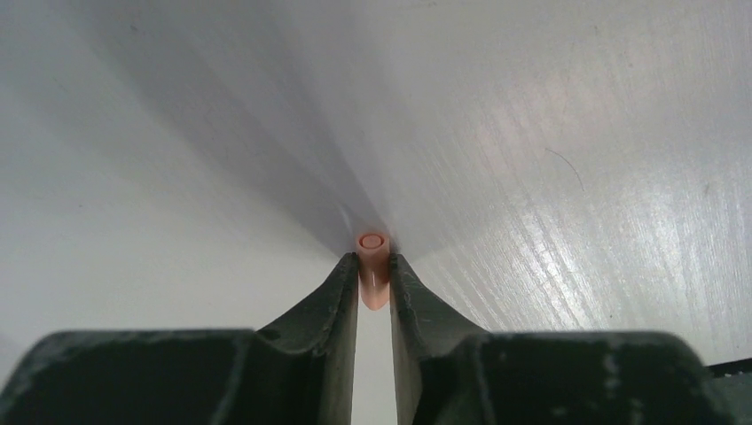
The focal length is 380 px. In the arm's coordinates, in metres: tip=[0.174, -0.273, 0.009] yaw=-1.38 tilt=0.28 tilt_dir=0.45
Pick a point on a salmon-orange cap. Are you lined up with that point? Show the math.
Salmon-orange cap: pixel (373, 276)
Where the gripper would land: (374, 259)
Offset right in the picture ≈ 0.001 m
Offset up in the picture ≈ -0.001 m
Picture right, in the arm's axes = (cos(yaw), sin(yaw)) = (cos(-1.38), sin(-1.38)) = (0.190, -0.982)
Picture up, in the arm's axes = (-sin(yaw), cos(yaw)) = (0.982, 0.190)
Move = offset right · picture right + offset up · picture up = 0.001 · (0.190, -0.982) + (-0.001) · (0.982, 0.190) = (-0.001, -0.001) m
New position = tip + move = (0.174, -0.273) + (-0.001, -0.001) = (0.173, -0.274) m
Distance to move = √((-0.001)² + (-0.001)²) = 0.001 m
Lined up (within 0.02 m)? 0.001 < 0.02, so yes
